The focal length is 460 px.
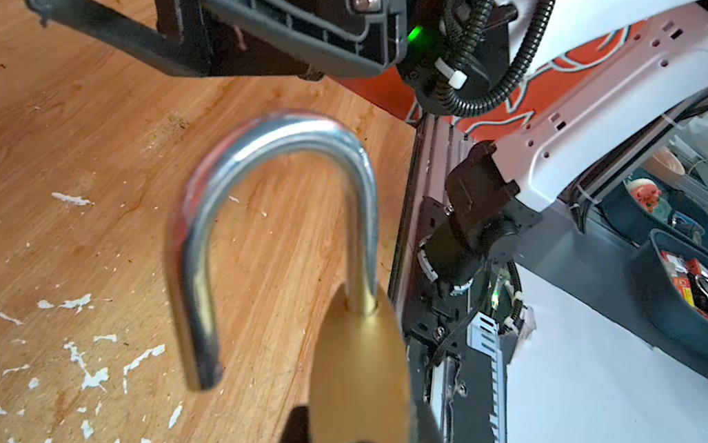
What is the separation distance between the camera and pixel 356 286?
0.09 m

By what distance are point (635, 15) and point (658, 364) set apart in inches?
20.13

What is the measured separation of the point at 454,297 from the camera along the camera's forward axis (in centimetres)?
52.2

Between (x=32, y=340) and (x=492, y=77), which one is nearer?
(x=492, y=77)

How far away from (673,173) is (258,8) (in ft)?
3.47

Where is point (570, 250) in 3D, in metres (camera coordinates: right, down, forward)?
(0.327, 0.037, 0.709)

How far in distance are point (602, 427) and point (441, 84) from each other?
1.421 ft

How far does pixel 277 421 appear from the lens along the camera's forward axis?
1.208 feet

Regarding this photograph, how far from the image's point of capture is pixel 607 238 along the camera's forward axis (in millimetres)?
789

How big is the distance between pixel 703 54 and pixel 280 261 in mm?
378

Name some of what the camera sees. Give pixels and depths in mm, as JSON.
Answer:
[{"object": "brass padlock", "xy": [358, 411], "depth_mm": 74}]

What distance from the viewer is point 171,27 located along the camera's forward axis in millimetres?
182

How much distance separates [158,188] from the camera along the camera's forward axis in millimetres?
437

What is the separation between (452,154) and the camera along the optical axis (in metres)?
0.72

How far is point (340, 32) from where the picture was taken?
145 millimetres

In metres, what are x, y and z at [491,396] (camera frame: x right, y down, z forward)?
(0.135, 0.156, 0.477)

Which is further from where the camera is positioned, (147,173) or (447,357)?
(447,357)

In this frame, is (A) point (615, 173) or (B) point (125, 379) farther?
(A) point (615, 173)
